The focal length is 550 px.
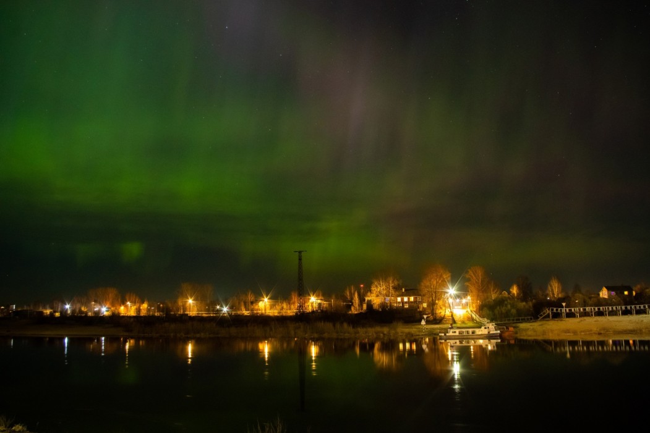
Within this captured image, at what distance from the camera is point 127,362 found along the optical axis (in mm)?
57438

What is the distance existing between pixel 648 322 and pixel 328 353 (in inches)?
1630

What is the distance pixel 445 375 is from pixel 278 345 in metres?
35.3

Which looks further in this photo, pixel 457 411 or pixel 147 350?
pixel 147 350

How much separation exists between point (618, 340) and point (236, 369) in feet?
153

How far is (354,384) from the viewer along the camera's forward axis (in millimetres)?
40031

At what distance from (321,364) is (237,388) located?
13.9 metres

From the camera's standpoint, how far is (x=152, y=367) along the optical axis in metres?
52.2

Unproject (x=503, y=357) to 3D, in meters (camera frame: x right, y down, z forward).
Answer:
(17.12, 13.62, 52.75)

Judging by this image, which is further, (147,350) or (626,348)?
(147,350)

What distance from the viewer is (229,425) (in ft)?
90.9

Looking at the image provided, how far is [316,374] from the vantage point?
4544 centimetres

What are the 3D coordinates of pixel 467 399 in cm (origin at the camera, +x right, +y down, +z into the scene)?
(871, 1117, 3347)

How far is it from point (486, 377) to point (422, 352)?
19.2 meters

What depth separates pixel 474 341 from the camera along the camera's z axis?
7000 cm

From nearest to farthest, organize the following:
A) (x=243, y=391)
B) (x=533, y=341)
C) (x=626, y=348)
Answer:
1. (x=243, y=391)
2. (x=626, y=348)
3. (x=533, y=341)

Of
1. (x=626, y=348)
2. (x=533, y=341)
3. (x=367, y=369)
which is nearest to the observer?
(x=367, y=369)

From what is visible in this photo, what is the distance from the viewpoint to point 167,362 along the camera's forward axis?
56.7 meters

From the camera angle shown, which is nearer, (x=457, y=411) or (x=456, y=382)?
(x=457, y=411)

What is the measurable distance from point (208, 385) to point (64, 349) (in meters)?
43.9

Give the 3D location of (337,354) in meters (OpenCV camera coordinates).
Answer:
(1.45, 15.39, 61.25)

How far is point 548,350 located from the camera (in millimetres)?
57531

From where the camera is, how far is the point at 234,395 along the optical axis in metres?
36.6
